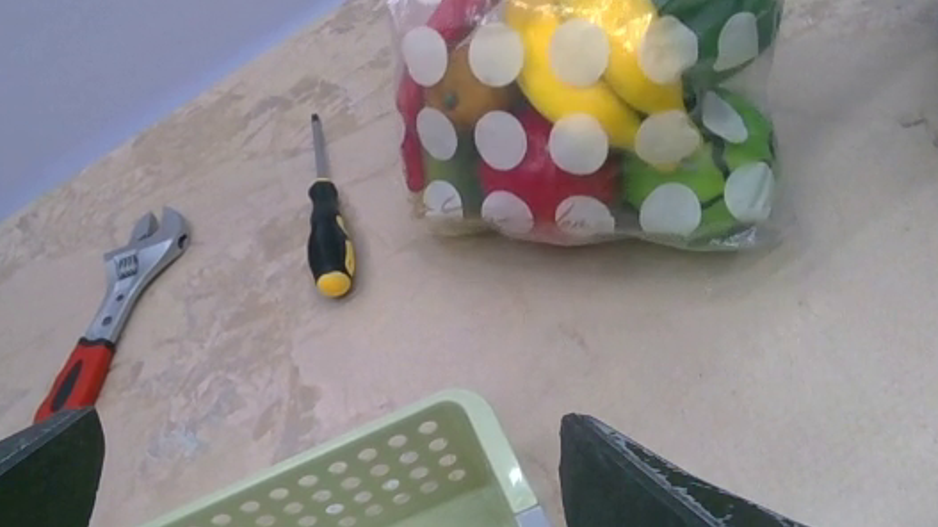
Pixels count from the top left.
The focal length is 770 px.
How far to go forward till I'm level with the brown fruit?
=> 10.1 inches
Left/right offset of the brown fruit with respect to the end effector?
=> Right by 2.1 inches
